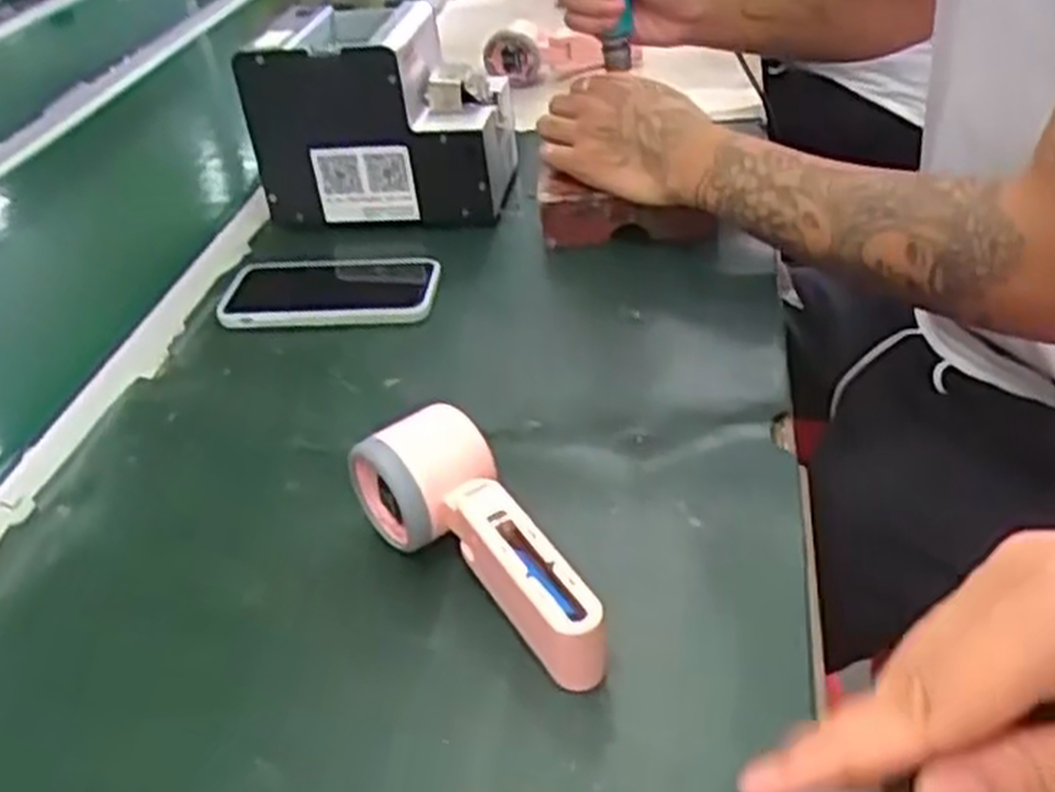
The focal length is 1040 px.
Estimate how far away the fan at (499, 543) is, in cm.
46.6
